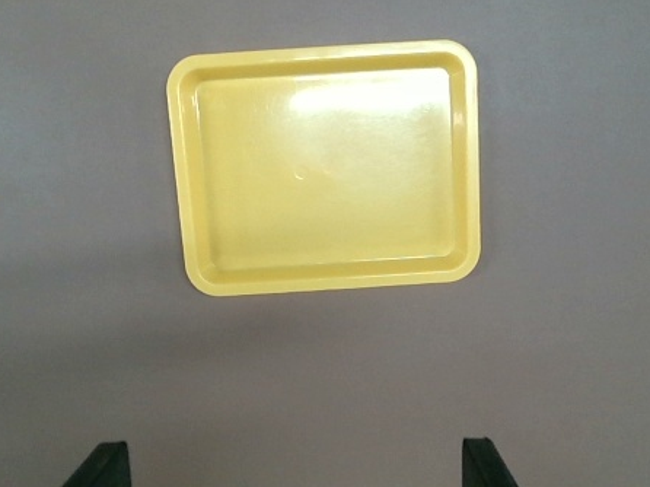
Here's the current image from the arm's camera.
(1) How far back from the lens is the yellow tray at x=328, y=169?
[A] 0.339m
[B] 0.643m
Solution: [B] 0.643m
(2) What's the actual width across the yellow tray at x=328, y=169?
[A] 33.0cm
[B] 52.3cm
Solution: [A] 33.0cm
